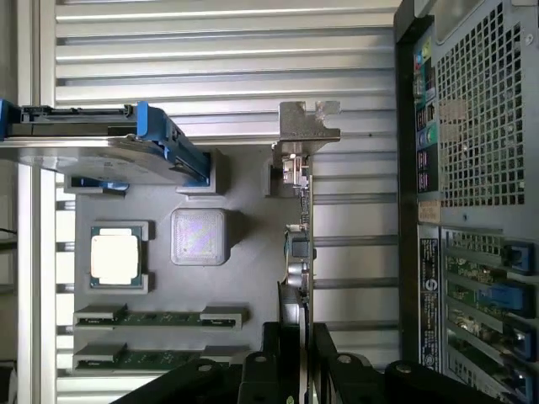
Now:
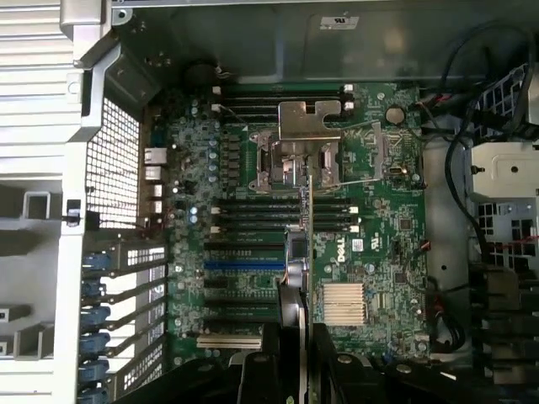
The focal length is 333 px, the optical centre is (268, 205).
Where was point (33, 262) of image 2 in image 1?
[249, 252]
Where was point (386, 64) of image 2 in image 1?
out of view
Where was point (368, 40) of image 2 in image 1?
out of view
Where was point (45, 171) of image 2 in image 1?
[254, 133]
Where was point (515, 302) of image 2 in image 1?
out of view
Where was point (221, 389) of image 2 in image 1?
on the gripper
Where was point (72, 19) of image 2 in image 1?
out of view
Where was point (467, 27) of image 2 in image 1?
out of view
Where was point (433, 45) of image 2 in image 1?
out of view
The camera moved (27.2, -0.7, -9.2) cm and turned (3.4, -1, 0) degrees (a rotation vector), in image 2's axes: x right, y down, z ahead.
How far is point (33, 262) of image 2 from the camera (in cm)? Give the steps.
Match in image 1: (249, 252)
Lens distortion: small
Corrected for the turn = (249, 252) rotated by (-3.4, 1, 0) degrees = (255, 272)
Disparity in x = 255 - 33 = 222 px
Pixels from centre = 255 - 268 = -13 px
Depth = (focal length * move right - pixels from centre * move ahead) / disparity = (333 * 27.2 - (-13) * (-9.2)) / 222 = (9057.6 - 119.6) / 222 = 8938 / 222 = 40.3 cm
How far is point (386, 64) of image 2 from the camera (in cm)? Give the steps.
Match in image 1: out of view, so can't triangulate
Estimated depth ≈ 34.6 cm
